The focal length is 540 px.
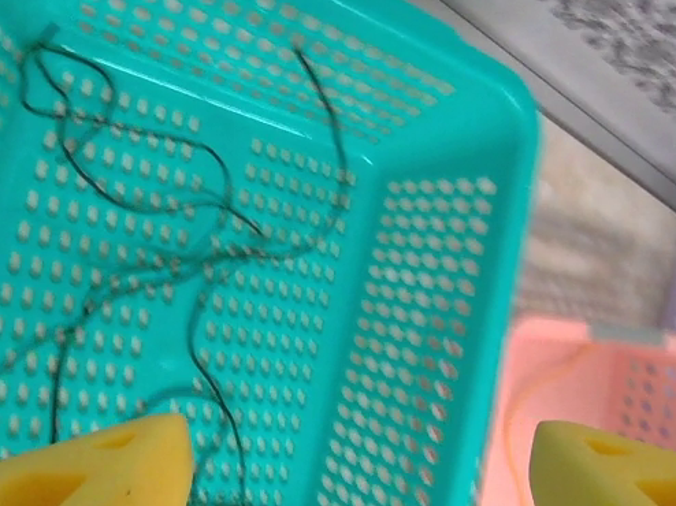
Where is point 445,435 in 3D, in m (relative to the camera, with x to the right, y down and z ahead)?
(0.052, 0.089, 0.260)

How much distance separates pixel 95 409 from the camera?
0.275m

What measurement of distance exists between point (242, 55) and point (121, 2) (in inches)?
2.21

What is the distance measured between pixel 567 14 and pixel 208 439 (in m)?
0.355

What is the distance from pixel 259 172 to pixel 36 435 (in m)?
0.173

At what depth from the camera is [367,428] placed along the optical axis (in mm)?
300

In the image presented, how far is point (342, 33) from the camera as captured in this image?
9.18 inches

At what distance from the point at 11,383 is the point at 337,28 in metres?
0.223

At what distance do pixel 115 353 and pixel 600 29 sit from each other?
0.369m

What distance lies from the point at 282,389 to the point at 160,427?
23.8cm

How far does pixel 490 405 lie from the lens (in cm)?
25.6

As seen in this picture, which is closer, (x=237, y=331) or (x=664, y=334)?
(x=237, y=331)

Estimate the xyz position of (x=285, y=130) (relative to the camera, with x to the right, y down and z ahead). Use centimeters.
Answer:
(-3.0, -7.1, 31.2)

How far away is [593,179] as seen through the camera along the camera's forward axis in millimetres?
437

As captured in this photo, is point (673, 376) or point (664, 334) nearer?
point (664, 334)

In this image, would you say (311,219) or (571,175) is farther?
(571,175)

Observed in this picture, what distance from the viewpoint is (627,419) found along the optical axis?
433mm

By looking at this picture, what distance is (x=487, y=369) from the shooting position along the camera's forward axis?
10.09 inches

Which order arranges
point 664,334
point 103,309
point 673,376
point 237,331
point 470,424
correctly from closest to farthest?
point 470,424 → point 103,309 → point 237,331 → point 664,334 → point 673,376

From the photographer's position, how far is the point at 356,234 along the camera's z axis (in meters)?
0.334

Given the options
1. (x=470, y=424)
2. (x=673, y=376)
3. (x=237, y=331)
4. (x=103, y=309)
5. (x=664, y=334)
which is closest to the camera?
(x=470, y=424)

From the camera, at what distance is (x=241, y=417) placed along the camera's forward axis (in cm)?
30.9

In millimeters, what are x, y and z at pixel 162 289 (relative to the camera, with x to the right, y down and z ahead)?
(-92, 19, 287)
